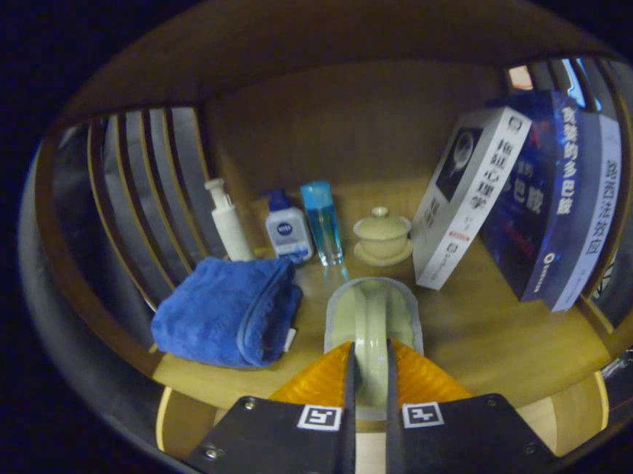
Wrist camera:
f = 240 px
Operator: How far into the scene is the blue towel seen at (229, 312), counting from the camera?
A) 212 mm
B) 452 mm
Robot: A) 212 mm
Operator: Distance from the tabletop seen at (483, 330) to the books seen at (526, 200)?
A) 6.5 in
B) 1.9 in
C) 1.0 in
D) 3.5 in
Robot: A) 6.5 in
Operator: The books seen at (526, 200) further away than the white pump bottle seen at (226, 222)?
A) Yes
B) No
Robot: B) No
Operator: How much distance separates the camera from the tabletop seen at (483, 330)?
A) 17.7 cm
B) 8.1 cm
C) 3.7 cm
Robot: A) 17.7 cm
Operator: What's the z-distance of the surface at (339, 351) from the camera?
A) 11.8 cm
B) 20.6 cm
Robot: A) 11.8 cm
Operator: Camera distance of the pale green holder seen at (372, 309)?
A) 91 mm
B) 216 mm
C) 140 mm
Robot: C) 140 mm
